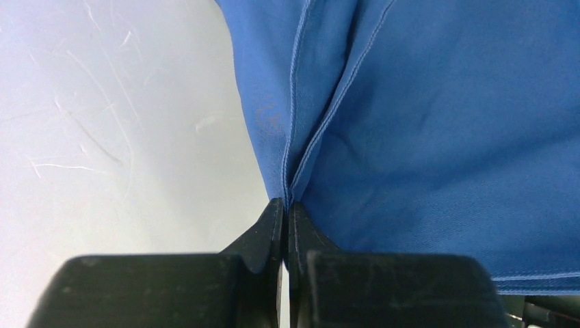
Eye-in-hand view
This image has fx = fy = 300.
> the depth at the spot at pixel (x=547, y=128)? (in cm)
Approximately 18.6 cm.
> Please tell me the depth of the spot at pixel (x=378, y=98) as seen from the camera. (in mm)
About 211 mm from the camera.
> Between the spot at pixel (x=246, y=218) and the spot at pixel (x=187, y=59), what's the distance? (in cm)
Estimated: 20.9 cm.
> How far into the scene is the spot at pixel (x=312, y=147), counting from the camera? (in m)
It's 0.154 m away.
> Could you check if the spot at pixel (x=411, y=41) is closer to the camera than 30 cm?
Yes
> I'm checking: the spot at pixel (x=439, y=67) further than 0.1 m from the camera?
Yes
